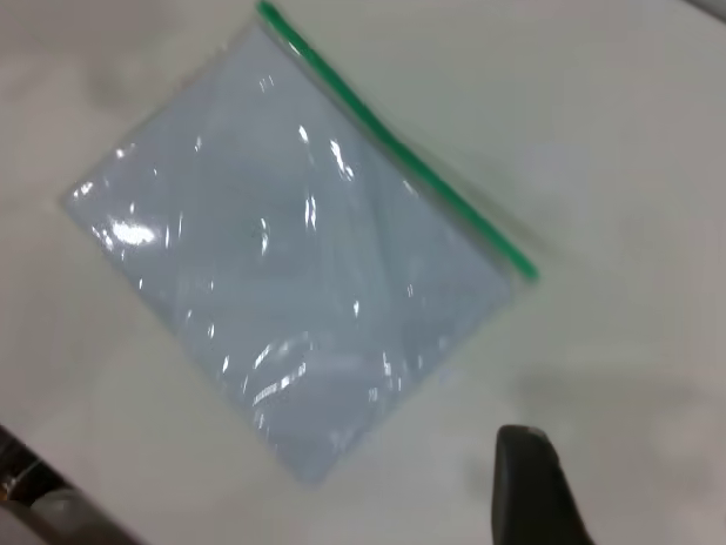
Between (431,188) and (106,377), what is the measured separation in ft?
0.967

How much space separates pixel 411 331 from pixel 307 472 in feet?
0.430

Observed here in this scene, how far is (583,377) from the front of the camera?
1.693ft

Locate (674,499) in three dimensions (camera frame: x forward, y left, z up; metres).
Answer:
(0.498, -0.215, -0.157)

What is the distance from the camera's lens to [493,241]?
1.750ft

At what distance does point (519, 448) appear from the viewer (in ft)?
0.375

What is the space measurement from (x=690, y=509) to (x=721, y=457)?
0.042 meters

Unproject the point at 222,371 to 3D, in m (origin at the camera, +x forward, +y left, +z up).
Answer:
(0.550, 0.108, -0.077)

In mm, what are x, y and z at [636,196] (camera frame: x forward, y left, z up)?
(529, -200, 55)

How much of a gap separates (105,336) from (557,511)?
1.734 ft

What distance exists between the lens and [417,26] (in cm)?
56.5

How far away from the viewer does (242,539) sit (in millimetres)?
534

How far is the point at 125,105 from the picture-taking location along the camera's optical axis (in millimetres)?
589

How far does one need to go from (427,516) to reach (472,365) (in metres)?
0.113

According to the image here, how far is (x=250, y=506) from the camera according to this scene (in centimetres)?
53.7

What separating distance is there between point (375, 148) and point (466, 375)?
187 mm

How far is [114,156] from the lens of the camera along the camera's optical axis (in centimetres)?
58.4

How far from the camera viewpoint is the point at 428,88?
1.825 ft
